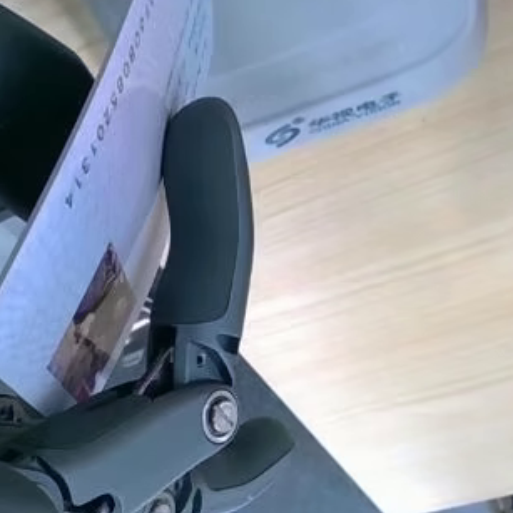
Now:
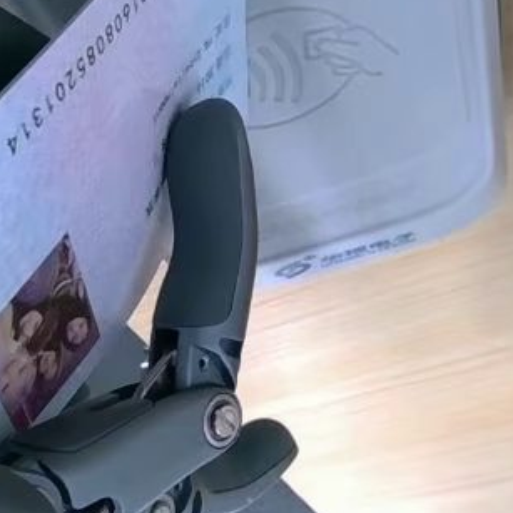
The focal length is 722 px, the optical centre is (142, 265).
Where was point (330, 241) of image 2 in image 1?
[318, 100]
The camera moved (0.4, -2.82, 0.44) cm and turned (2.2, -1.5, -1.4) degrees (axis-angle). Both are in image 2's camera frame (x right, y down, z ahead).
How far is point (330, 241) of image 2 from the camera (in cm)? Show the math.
In image 1: (318, 100)
Lens distortion: small
With the camera's turn undone = (318, 100) rotated by (-2.2, 1.5, 1.4) degrees = (340, 132)
Parallax in y = 132 - 241 = -109 px
Pixels from centre = 132 - 265 = -133 px
Depth = (focal length × move down - pixels from centre × move ahead) / parallax = (722 × (-2.82) - (-133) × 0.44) / (-109) = (-2036.04 - (-58.52)) / (-109) = -1977.52 / (-109) = 18.1 cm
